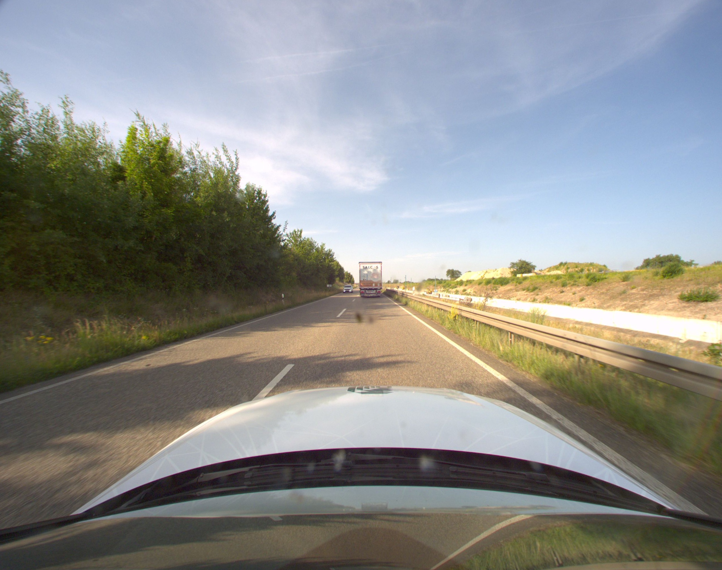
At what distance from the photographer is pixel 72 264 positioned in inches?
405

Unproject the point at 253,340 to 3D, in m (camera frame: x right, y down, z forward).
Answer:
(-3.25, 1.63, 7.76)

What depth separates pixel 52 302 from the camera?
8452 mm

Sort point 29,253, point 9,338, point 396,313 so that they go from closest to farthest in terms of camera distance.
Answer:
1. point 9,338
2. point 29,253
3. point 396,313

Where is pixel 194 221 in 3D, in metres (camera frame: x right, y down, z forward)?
(-9.02, -3.20, 14.19)

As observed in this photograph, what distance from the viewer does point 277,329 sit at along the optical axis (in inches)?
384

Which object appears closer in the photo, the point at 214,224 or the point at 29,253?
the point at 29,253

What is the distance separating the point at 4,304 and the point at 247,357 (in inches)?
293

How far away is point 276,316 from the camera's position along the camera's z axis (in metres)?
14.0

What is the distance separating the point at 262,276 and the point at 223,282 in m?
4.19

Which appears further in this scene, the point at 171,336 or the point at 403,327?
the point at 403,327

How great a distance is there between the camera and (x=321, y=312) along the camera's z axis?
15.6 m

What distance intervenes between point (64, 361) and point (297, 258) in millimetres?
37704

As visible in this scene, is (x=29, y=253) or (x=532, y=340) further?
(x=29, y=253)

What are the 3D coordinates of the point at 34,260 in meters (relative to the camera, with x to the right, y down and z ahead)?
(-10.43, -0.70, 8.49)

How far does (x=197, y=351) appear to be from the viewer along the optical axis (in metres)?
6.64

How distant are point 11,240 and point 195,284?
8.12m

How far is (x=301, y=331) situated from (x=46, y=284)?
7730 mm

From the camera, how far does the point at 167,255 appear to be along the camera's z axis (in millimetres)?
14670

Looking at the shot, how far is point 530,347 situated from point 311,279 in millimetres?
39814

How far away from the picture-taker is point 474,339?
6.98m

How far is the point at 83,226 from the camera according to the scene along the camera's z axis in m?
9.54

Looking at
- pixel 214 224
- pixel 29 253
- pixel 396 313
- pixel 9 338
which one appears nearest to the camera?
pixel 9 338
